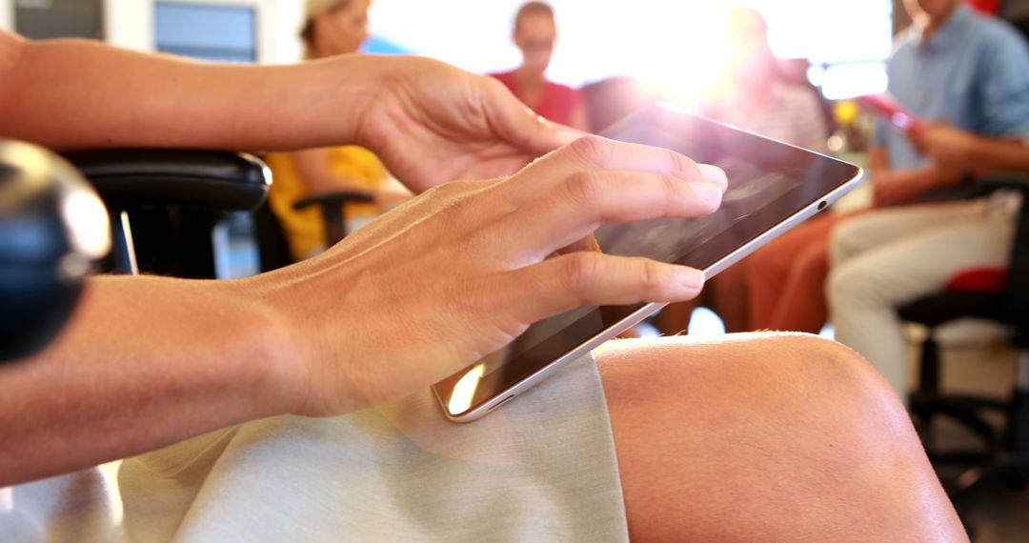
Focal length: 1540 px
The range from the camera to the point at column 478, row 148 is 100.1 cm.
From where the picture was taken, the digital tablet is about 72.3 cm away.
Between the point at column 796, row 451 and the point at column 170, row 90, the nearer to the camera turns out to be the point at column 796, row 451.
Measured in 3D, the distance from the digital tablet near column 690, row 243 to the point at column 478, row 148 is 30.4 cm.
